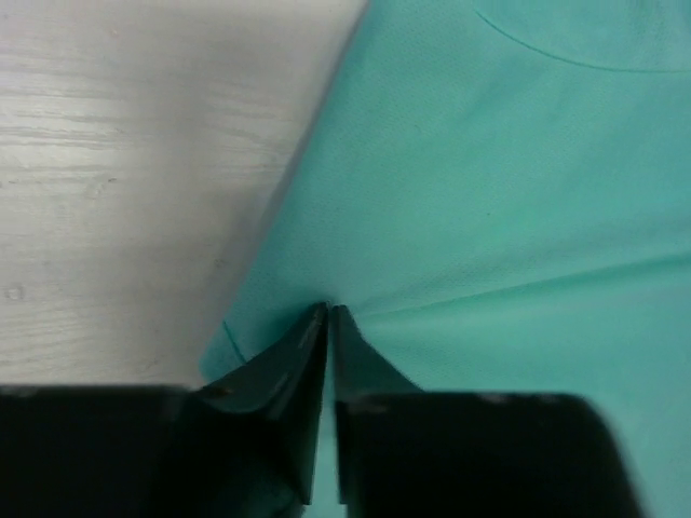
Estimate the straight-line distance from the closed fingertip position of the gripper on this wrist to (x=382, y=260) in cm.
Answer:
2.7

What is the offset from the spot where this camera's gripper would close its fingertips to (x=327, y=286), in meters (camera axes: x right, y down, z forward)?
(0.000, -0.009, 0.000)

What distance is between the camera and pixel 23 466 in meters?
0.030

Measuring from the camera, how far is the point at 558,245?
18.1 centimetres

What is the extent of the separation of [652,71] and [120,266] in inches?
8.48

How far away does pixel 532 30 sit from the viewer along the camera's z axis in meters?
0.149

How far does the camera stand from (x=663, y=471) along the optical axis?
0.894ft

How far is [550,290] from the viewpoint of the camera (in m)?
0.190

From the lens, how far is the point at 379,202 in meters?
0.148

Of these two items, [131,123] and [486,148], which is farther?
[486,148]

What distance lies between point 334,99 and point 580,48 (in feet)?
0.331

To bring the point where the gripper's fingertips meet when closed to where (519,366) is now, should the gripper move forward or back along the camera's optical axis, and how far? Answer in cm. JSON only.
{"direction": "forward", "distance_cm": 4.7}

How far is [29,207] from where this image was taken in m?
0.111

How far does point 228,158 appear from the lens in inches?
4.97

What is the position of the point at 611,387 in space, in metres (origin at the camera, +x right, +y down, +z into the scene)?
(0.147, 0.068, 0.229)

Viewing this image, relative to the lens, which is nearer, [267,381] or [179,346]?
[267,381]

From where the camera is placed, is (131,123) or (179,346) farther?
(179,346)

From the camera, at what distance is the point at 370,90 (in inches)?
5.34

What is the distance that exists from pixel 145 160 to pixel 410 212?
87mm

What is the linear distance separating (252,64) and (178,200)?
0.045 metres

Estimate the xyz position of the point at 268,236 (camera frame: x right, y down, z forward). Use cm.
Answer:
(-2.4, -0.9, 13.8)

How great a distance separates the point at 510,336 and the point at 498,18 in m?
0.126

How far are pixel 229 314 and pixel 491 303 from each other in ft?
0.354

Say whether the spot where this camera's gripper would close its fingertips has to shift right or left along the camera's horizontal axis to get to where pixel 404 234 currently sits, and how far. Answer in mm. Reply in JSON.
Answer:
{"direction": "right", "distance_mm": 27}

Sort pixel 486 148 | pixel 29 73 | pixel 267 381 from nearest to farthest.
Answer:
pixel 267 381
pixel 29 73
pixel 486 148

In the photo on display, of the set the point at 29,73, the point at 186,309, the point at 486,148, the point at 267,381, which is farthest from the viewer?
the point at 486,148

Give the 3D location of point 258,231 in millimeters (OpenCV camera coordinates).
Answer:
(-27, -10, 136)
